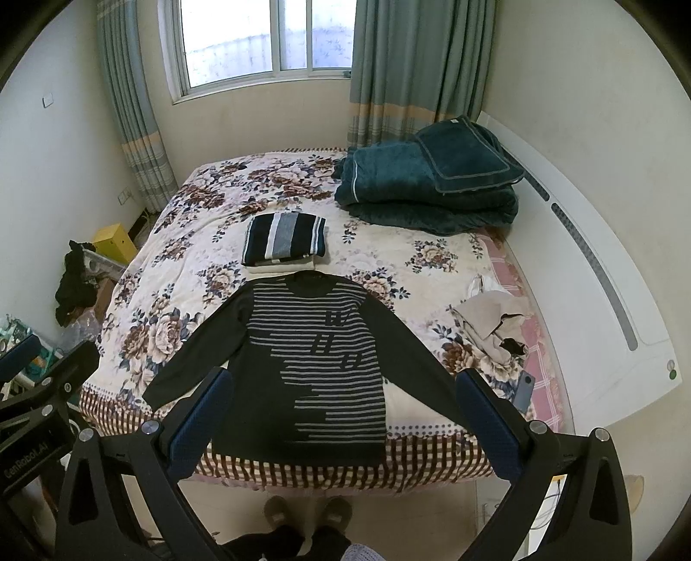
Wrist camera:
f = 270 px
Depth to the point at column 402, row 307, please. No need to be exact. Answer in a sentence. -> The point at column 402, row 307 is at a depth of 34 inches.
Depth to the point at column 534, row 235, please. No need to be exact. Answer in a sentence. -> The point at column 534, row 235 is at a depth of 37 inches.
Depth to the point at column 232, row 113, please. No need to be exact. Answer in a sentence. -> The point at column 232, row 113 is at a depth of 56 inches.
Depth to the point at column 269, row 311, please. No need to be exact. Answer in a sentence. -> The point at column 269, row 311 is at a depth of 33 inches.
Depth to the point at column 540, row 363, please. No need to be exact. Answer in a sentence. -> The point at column 540, row 363 is at a depth of 29 inches.
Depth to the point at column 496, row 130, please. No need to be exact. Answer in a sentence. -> The point at column 496, row 130 is at a depth of 45 inches.
